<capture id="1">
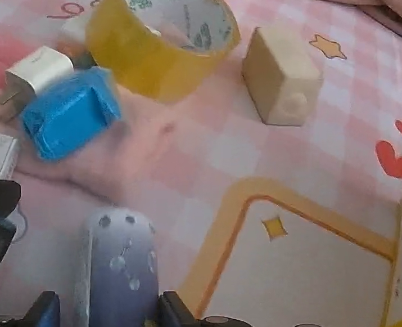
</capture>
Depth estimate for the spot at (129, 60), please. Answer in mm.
223 millimetres.
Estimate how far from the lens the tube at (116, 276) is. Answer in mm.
124 millimetres.
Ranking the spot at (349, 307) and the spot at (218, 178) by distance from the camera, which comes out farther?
The spot at (218, 178).
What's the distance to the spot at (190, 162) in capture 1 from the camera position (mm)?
231 millimetres.
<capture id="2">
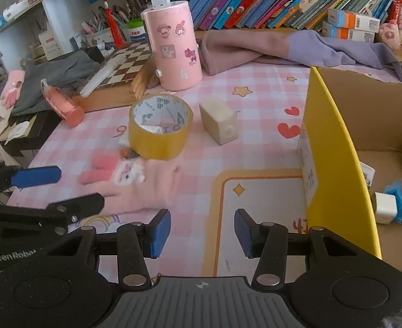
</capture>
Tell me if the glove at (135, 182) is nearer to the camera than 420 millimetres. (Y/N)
Y.
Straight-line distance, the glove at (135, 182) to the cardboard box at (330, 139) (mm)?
218 millimetres.
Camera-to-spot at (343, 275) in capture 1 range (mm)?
209 millimetres.
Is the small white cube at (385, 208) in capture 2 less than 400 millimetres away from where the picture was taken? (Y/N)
Y.
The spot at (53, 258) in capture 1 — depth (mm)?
176 millimetres.
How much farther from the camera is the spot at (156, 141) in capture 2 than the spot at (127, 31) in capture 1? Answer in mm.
53 millimetres.
